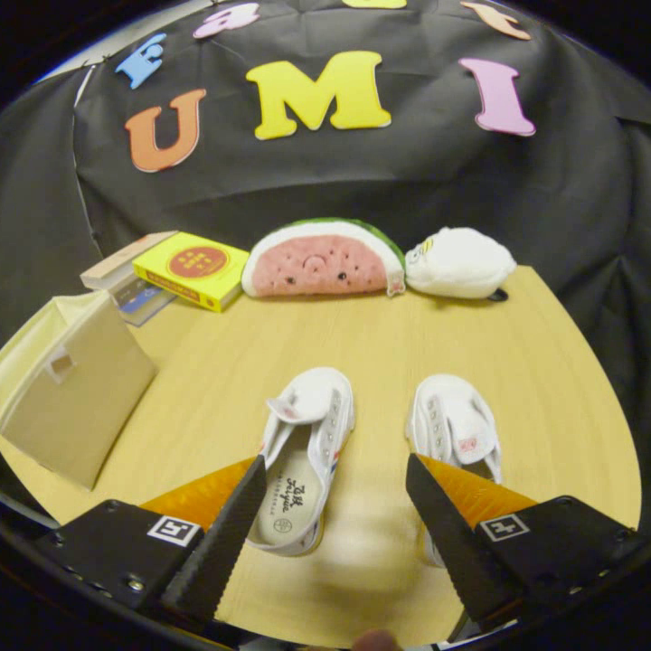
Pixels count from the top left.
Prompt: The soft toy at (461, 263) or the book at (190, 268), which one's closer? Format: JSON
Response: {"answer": "soft toy"}

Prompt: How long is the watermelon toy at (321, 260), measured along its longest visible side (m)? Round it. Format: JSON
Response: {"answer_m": 0.28}

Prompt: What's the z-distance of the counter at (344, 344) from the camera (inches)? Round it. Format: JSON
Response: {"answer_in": 17}

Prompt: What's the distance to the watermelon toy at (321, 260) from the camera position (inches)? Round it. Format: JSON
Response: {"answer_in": 19}

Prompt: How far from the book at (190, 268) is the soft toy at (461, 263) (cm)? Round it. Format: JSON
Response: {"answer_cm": 53}

